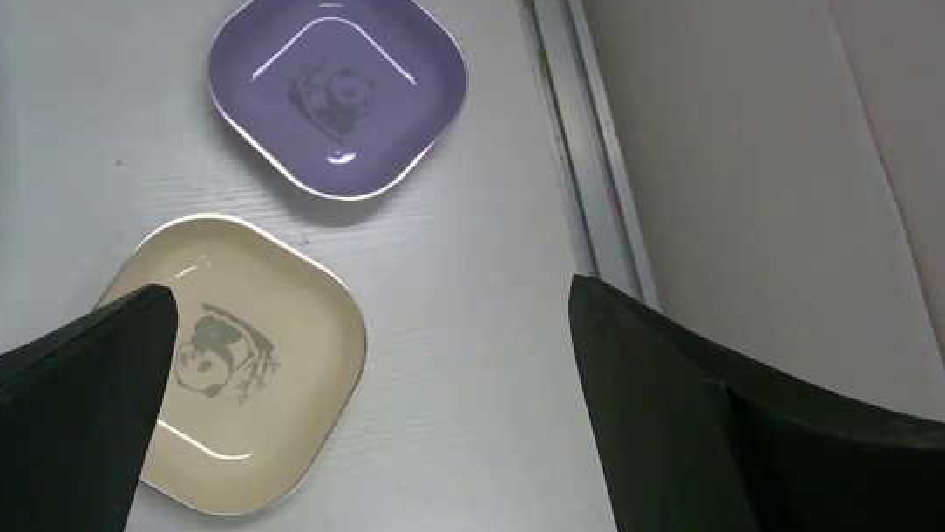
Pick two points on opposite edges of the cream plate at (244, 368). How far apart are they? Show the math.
Actual size ≈ 15.5 cm
Edges: (147, 486), (285, 243)
Apparent size = √((285 − 147)² + (486 − 243)²) = 279 px
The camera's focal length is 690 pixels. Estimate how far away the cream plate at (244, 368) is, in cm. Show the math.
Distance = focal length × actual size / apparent size = 690 × 15.5 / 279 = 38.3 cm
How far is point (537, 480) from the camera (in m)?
0.427
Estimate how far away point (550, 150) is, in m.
0.487
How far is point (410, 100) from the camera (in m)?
0.473
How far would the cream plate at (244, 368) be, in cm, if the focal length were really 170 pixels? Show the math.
Distance = focal length × actual size / apparent size = 170 × 15.5 / 279 = 9.4 cm
